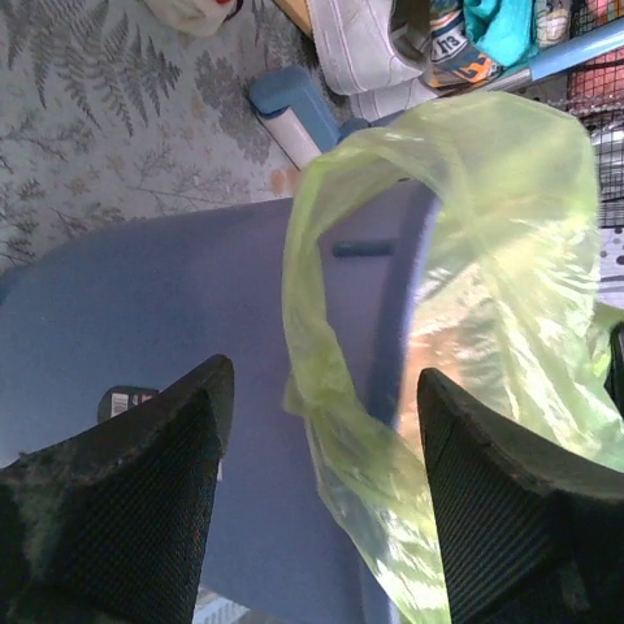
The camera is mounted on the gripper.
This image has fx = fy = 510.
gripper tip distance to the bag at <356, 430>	2.0 centimetres
